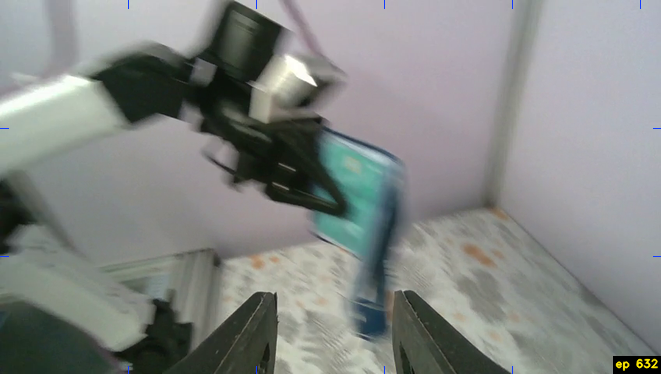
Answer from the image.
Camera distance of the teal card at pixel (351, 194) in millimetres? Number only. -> 280
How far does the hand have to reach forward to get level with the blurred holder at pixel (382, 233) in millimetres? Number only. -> 113
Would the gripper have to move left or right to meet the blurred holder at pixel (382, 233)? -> right
